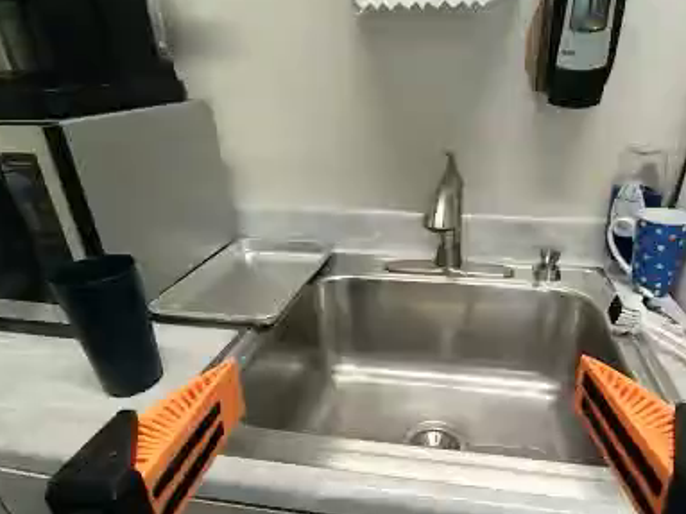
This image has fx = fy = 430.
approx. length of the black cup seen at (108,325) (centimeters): 17.7
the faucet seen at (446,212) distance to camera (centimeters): 80.1
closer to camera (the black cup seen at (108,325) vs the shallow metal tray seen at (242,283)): black cup
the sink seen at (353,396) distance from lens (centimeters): 84.3
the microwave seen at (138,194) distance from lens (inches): 26.4
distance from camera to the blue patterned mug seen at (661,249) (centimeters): 72.3
